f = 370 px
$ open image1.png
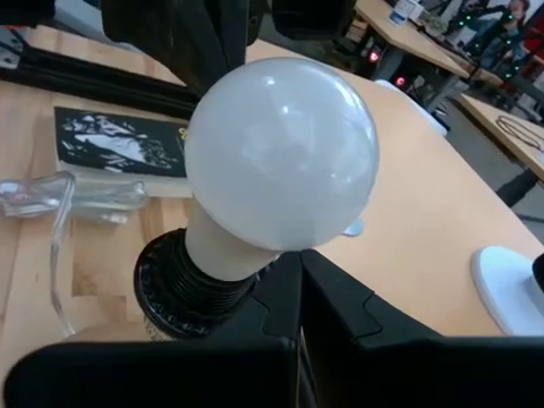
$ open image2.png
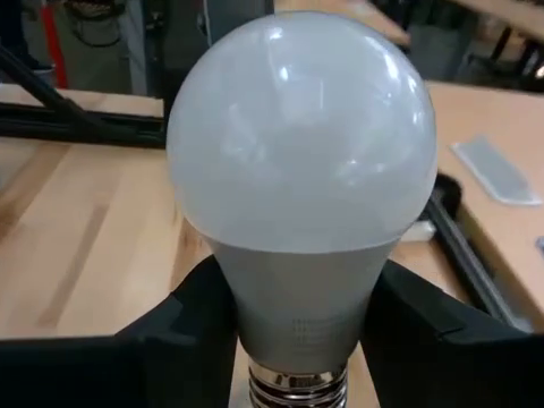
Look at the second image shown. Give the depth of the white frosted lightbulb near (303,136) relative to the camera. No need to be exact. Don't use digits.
Six centimetres.
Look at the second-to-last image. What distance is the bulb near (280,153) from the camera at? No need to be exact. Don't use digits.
Ten centimetres.
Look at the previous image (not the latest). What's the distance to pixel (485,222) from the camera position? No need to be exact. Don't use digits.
Eighty-two centimetres.
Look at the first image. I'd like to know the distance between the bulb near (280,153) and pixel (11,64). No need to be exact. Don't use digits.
Fifty-two centimetres.
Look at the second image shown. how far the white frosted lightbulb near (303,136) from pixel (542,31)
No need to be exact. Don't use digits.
Two hundred sixty-four centimetres.
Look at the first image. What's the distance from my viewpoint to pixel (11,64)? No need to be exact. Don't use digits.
Forty-seven centimetres.
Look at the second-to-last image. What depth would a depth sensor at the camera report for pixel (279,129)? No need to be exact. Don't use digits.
Ten centimetres.
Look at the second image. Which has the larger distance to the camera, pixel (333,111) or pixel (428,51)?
Pixel (428,51).
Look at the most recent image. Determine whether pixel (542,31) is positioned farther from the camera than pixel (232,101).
Yes.
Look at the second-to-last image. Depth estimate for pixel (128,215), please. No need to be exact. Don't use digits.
Forty-one centimetres.
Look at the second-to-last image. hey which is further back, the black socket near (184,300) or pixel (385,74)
Pixel (385,74).
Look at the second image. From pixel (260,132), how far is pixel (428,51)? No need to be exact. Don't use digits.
Three hundred eighty-six centimetres.
